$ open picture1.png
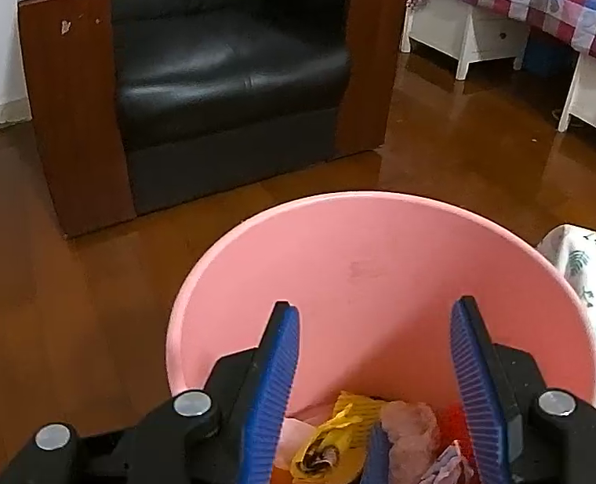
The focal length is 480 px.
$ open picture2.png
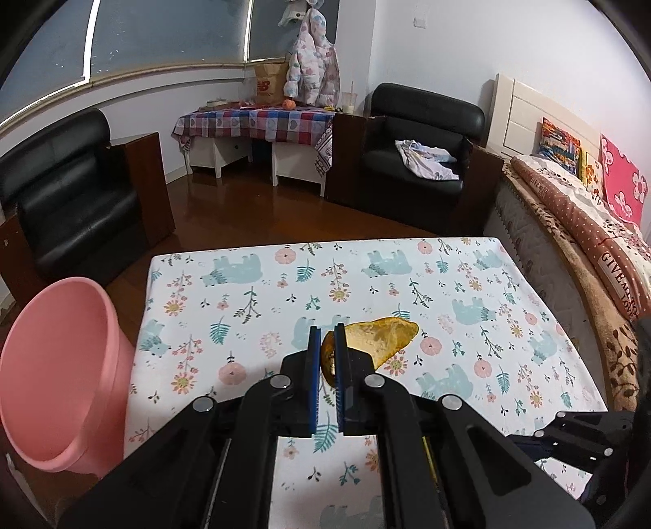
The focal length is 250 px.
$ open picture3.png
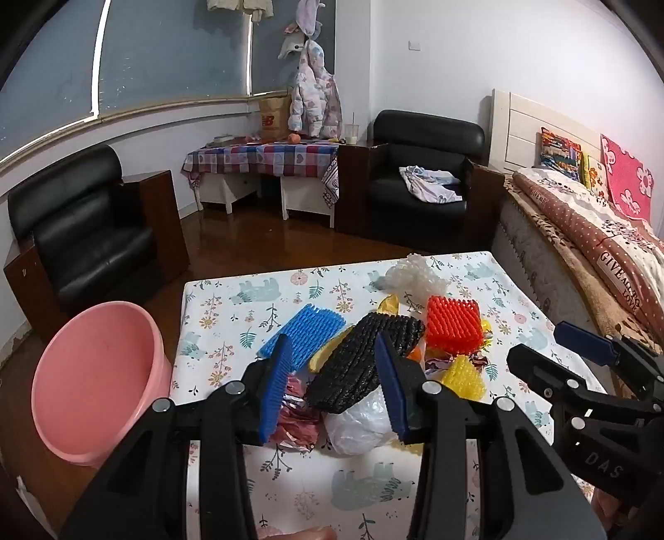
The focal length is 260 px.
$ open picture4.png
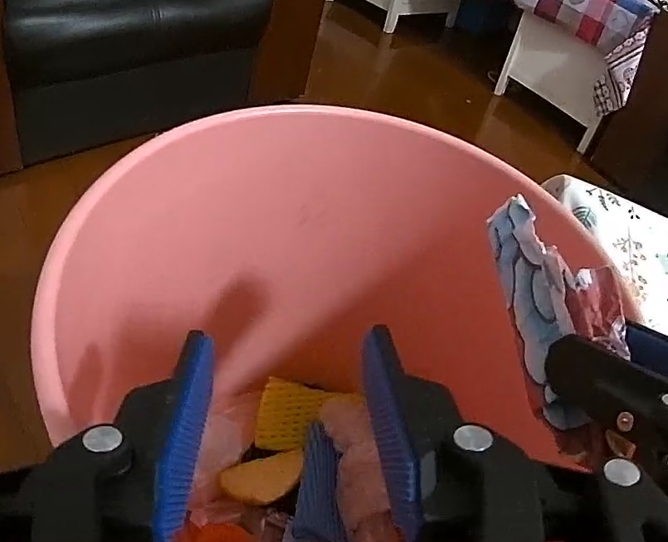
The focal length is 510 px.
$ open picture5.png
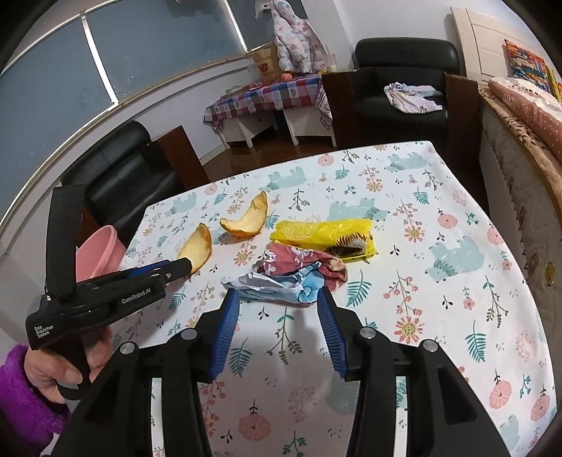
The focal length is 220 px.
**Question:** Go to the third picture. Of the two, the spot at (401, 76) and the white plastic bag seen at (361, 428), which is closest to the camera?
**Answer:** The white plastic bag seen at (361, 428)

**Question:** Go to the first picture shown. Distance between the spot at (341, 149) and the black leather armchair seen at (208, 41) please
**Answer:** Around 45.7 cm

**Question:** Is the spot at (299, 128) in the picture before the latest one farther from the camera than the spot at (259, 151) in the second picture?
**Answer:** No

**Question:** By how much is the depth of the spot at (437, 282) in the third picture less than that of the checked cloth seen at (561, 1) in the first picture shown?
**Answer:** 99.8 cm

